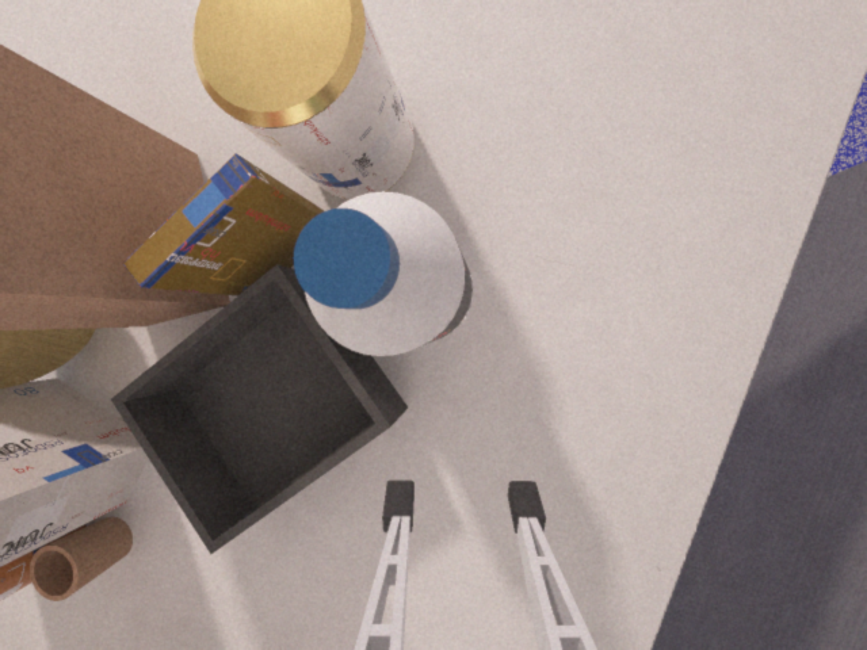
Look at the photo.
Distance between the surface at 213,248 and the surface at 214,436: 5.8 inches
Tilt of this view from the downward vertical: 8 degrees
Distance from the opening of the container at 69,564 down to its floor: 1.3 inches
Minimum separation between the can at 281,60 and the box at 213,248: 0.5 inches
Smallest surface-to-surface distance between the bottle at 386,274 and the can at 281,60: 1.4 inches
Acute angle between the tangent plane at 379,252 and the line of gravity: 90 degrees
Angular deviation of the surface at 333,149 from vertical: 0 degrees
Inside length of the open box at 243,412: 4.7 inches
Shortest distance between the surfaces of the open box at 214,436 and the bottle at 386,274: 0.8 inches
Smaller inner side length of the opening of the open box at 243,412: 3.9 inches
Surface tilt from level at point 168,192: 90 degrees
